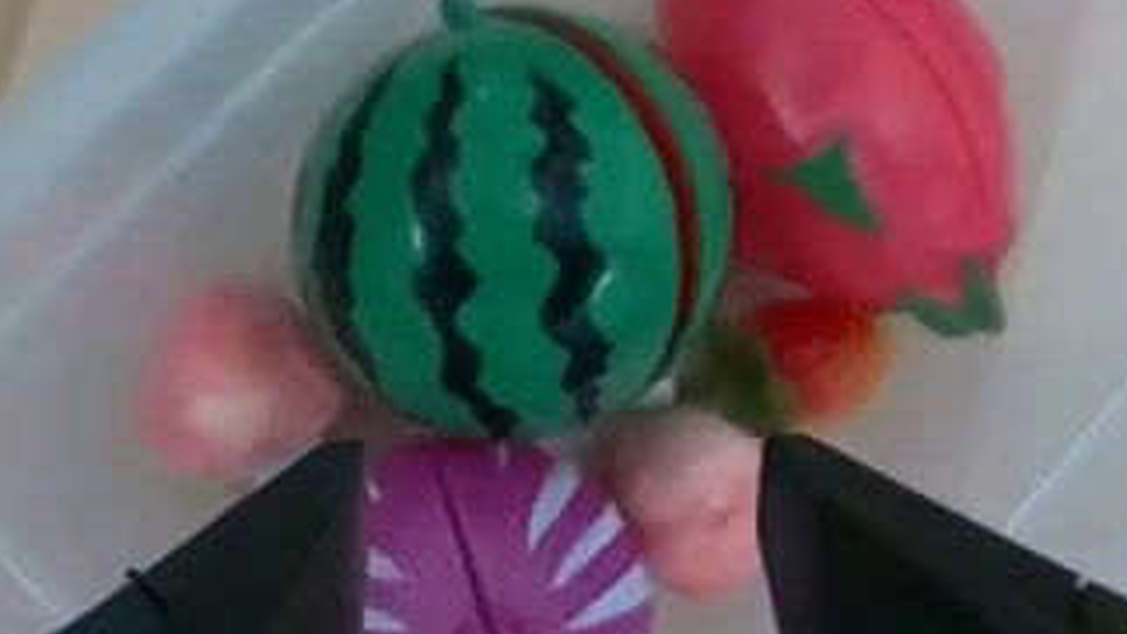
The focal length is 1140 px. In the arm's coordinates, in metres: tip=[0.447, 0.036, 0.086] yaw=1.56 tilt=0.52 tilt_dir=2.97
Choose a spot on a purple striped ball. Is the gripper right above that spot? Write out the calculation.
Purple striped ball: at (502, 607)
Where the gripper would land: (494, 476)
Offset right in the picture ≈ 0.001 m
Offset up in the picture ≈ -0.017 m
Picture right, in the arm's axes = (cos(yaw), sin(yaw)) = (cos(1.56), sin(1.56)) = (0.011, 1.000)
Picture up, in the arm's axes = (-sin(yaw), cos(yaw)) = (-1.000, 0.011)
Move = offset right * picture right + offset up * picture up = 0.001 * (0.011, 1.000) + (-0.017) * (-1.000, 0.011) = (0.017, 0.001) m
Goal = tip + move = (0.447, 0.036) + (0.017, 0.001) = (0.464, 0.037) m
Length of the move = sqrt(0.017^2 + 0.001^2) = 0.017 m
Lined up (within 0.02 m)? 0.017 < 0.02, so yes
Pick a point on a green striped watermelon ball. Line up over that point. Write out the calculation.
Green striped watermelon ball: at (512, 257)
Where the gripper would land: (494, 476)
Offset right in the picture ≈ 0.000 m
Offset up in the picture ≈ 0.027 m
Picture right, in the arm's axes = (cos(yaw), sin(yaw)) = (cos(1.56), sin(1.56)) = (0.011, 1.000)
Picture up, in the arm's axes = (-sin(yaw), cos(yaw)) = (-1.000, 0.011)
Move = offset right * picture right + offset up * picture up = 0.000 * (0.011, 1.000) + 0.027 * (-1.000, 0.011) = (-0.027, 0.000) m
Goal = tip + move = (0.447, 0.036) + (-0.027, 0.000) = (0.420, 0.036) m
Length of the move = sqrt((-0.027)^2 + 0.000^2) = 0.027 m
Lined up before the move (within 0.02 m)? 0.027 >= 0.02, so no
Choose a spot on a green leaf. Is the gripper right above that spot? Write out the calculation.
Green leaf: at (834, 187)
Where the gripper would land: (494, 476)
Offset right in the picture ≈ 0.049 m
Offset up in the picture ≈ 0.042 m
Picture right, in the arm's axes = (cos(yaw), sin(yaw)) = (cos(1.56), sin(1.56)) = (0.011, 1.000)
Picture up, in the arm's axes = (-sin(yaw), cos(yaw)) = (-1.000, 0.011)
Move = offset right * picture right + offset up * picture up = 0.049 * (0.011, 1.000) + 0.042 * (-1.000, 0.011) = (-0.041, 0.049) m
Goal = tip + move = (0.447, 0.036) + (-0.041, 0.049) = (0.406, 0.085) m
Length of the move = sqrt((-0.041)^2 + 0.049^2) = 0.064 m
Lined up (within 0.02 m)? 0.064 >= 0.02, so no
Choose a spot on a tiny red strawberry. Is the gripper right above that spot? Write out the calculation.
Tiny red strawberry: at (820, 355)
Where the gripper would land: (494, 476)
Offset right in the picture ≈ 0.055 m
Offset up in the picture ≈ 0.020 m
Picture right, in the arm's axes = (cos(yaw), sin(yaw)) = (cos(1.56), sin(1.56)) = (0.011, 1.000)
Picture up, in the arm's axes = (-sin(yaw), cos(yaw)) = (-1.000, 0.011)
Move = offset right * picture right + offset up * picture up = 0.055 * (0.011, 1.000) + 0.020 * (-1.000, 0.011) = (-0.019, 0.055) m
Goal = tip + move = (0.447, 0.036) + (-0.019, 0.055) = (0.428, 0.091) m
Length of the move = sqrt((-0.019)^2 + 0.055^2) = 0.058 m
Lined up (within 0.02 m)? 0.058 >= 0.02, so no
